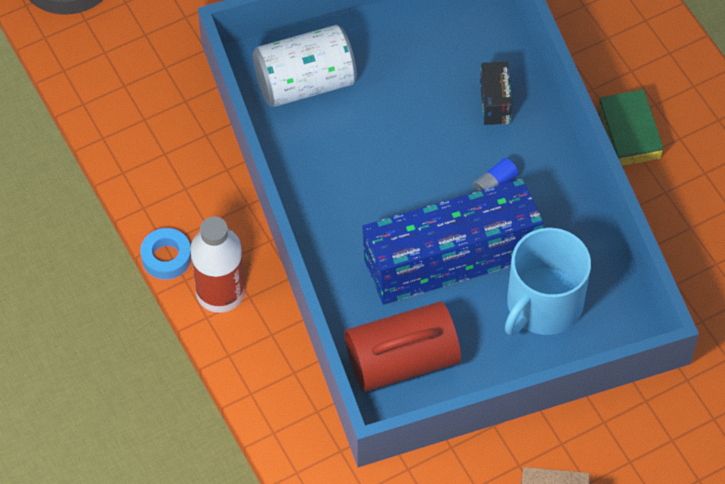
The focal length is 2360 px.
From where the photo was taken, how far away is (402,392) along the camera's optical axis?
266.2cm

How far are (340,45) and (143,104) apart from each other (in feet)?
0.830

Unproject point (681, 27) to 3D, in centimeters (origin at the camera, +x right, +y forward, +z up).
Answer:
(39.4, 291.2, 26.4)

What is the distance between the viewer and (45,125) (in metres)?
3.641

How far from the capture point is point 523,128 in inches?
111.62

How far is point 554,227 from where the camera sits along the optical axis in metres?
2.768

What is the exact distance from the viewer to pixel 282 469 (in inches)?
103.06

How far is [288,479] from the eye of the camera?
2612 millimetres

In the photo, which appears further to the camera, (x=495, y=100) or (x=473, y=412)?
(x=495, y=100)

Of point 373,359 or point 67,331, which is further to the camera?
point 67,331

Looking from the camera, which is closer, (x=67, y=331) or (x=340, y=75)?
(x=340, y=75)

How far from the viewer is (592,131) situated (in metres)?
2.755

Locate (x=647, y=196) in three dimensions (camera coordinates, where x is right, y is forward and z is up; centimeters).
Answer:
(33.8, 279.3, 5.4)

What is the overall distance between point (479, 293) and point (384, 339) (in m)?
0.165

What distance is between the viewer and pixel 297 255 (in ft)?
8.747

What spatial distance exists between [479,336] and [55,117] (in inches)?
23.11

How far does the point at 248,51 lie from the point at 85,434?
0.754 meters
